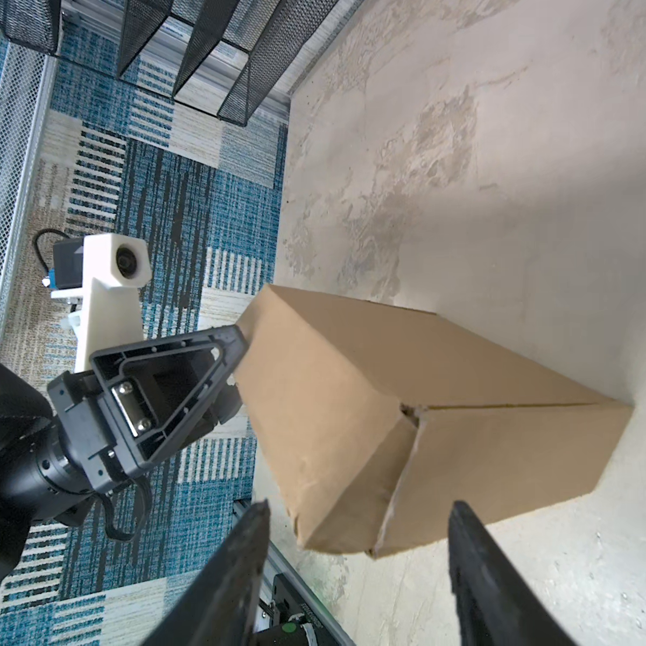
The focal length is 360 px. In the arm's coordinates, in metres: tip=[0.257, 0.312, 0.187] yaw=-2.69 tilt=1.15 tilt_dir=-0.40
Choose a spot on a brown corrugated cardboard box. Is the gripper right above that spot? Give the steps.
Brown corrugated cardboard box: pixel (404, 418)
Going straight down, the gripper lands at: (629, 477)
Offset right in the picture ≈ 0.005 m, after correcting for the viewing angle (in raw pixels, the point is left of the landing spot)
Offset up in the picture ≈ 0.026 m
Picture right, in the arm's axes = (cos(yaw), sin(yaw)) = (cos(-2.69), sin(-2.69)) = (-0.900, -0.436)
Picture up, in the arm's axes = (-sin(yaw), cos(yaw)) = (0.436, -0.900)
Move = offset right × picture right + offset up × picture up = 0.005 × (-0.900, -0.436) + 0.026 × (0.436, -0.900) = (0.007, -0.026) m
New position = tip + move = (0.257, 0.312) + (0.007, -0.026) = (0.264, 0.286) m
Length of the move = √(0.007² + (-0.026)²) = 0.027 m
Lined up (within 0.02 m)? 0.027 ≥ 0.02, so no
